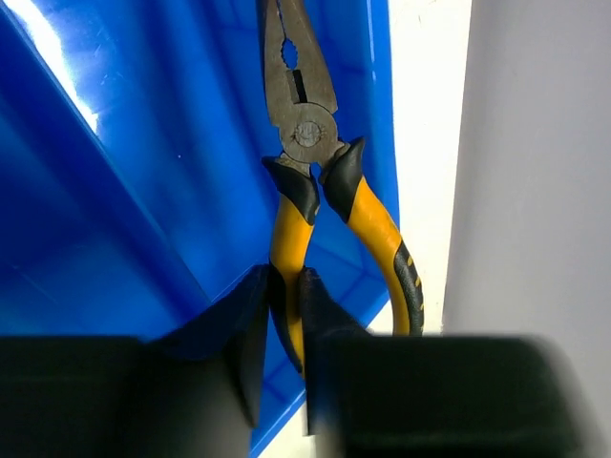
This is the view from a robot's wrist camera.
The off-center distance of the yellow-and-black pliers from the gripper centerline is 6 millimetres right.
For the fingertips to be even with the yellow-and-black pliers, the arm must advance 17 millimetres.
The approach-axis offset between the TCP and the blue bin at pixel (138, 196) is 37 millimetres.
The left-right offset of the blue bin with respect to the end effector is 67 millimetres left.
